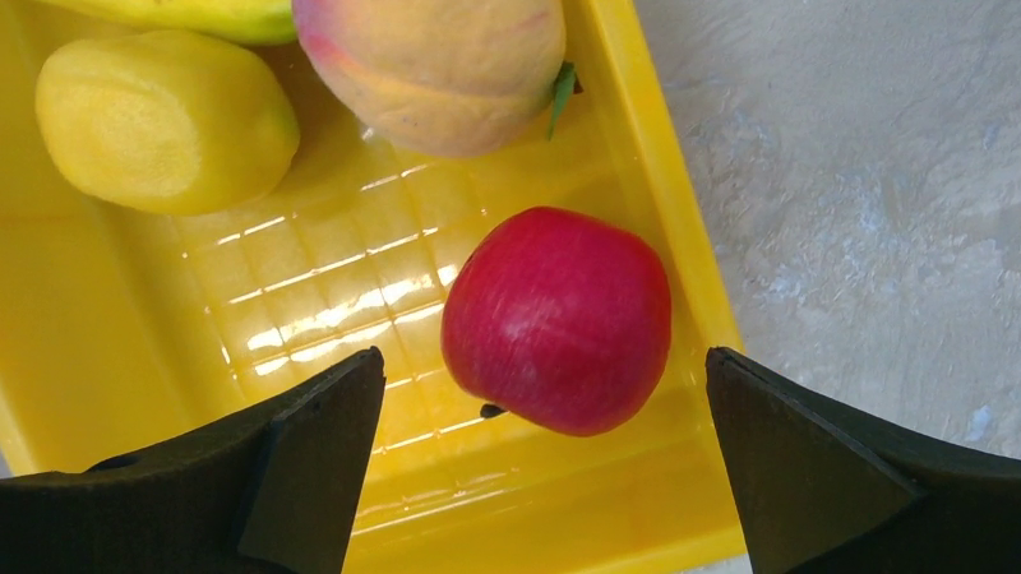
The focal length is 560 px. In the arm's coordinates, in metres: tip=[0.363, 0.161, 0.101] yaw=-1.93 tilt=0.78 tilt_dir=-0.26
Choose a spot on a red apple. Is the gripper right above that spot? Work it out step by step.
Red apple: pixel (559, 320)
Going straight down, the gripper lands at: (546, 369)
Gap right in the picture: about 0.003 m
Gap up in the picture: about 0.014 m
Picture right, in the arm's axes = (cos(yaw), sin(yaw)) = (cos(-1.93), sin(-1.93)) = (-0.352, -0.936)
Picture up, in the arm's axes = (-sin(yaw), cos(yaw)) = (0.936, -0.352)
Move = gap right * picture right + gap up * picture up = 0.003 * (-0.352, -0.936) + 0.014 * (0.936, -0.352) = (0.012, -0.008) m
Target = tip + move = (0.363, 0.161) + (0.012, -0.008) = (0.375, 0.153) m
Distance to move = sqrt(0.012^2 + (-0.008)^2) = 0.014 m
Lined up (within 0.02 m)? 0.014 < 0.02, so yes
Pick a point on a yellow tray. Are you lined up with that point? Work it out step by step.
Yellow tray: pixel (126, 343)
Going straight down, the gripper lands at: (546, 369)
Gap right in the picture: about -0.184 m
Gap up in the picture: about -0.006 m (measured in the arm's xy plane; from this camera angle, the point appears above the landing spot)
Picture right, in the arm's axes = (cos(yaw), sin(yaw)) = (cos(-1.93), sin(-1.93)) = (-0.352, -0.936)
Picture up, in the arm's axes = (-sin(yaw), cos(yaw)) = (0.936, -0.352)
Move = gap right * picture right + gap up * picture up = -0.184 * (-0.352, -0.936) + (-0.006) * (0.936, -0.352) = (0.059, 0.174) m
Target = tip + move = (0.363, 0.161) + (0.059, 0.174) = (0.422, 0.335) m
Distance to move = sqrt(0.059^2 + 0.174^2) = 0.184 m
Lined up (within 0.02 m)? 0.184 >= 0.02, so no
